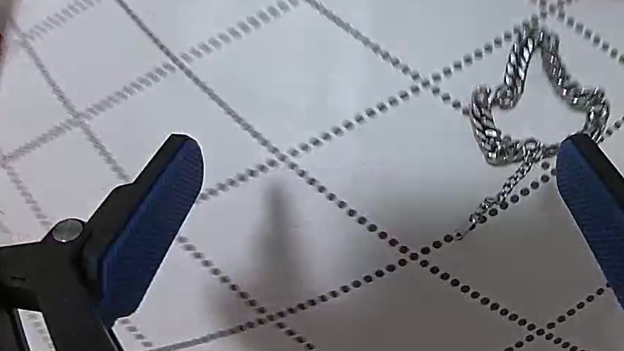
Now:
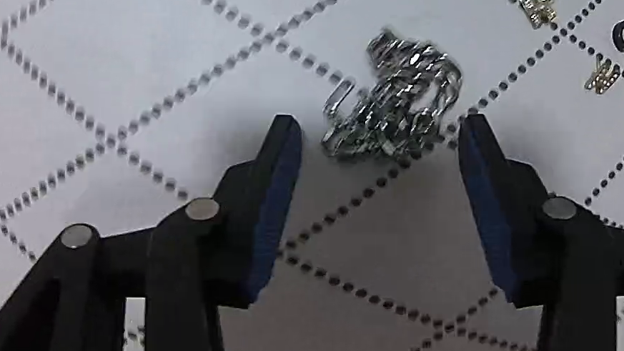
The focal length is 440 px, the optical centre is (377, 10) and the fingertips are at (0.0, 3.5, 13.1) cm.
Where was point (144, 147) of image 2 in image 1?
[311, 165]
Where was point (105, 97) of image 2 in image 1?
[278, 122]
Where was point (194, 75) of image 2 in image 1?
[360, 109]
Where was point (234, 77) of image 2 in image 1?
[395, 113]
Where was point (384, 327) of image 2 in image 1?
[487, 325]
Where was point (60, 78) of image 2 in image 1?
[237, 104]
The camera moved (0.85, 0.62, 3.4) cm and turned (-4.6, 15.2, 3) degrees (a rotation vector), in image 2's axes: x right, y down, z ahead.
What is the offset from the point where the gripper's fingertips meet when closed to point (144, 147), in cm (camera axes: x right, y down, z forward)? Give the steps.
Same point in image 1: (311, 165)
Lens distortion: too large to triangulate
Depth ≈ 11.6 cm
Right of the camera ≈ -7.1 cm
Down from the camera ≈ 4.2 cm
Offset = (right, down, depth) - fingertips = (-7.1, 4.2, 11.6) - (0.0, 3.5, 13.1) = (-7.1, 0.7, -1.5) cm
Between the fingers? no
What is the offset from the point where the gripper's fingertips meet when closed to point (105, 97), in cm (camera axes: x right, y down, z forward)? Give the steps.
Same point in image 1: (278, 122)
Lens distortion: too large to triangulate
Depth ≈ 11.8 cm
Right of the camera ≈ -8.6 cm
Down from the camera ≈ 2.7 cm
Offset = (right, down, depth) - fingertips = (-8.6, 2.7, 11.8) - (0.0, 3.5, 13.1) = (-8.6, -0.8, -1.3) cm
Between the fingers? no
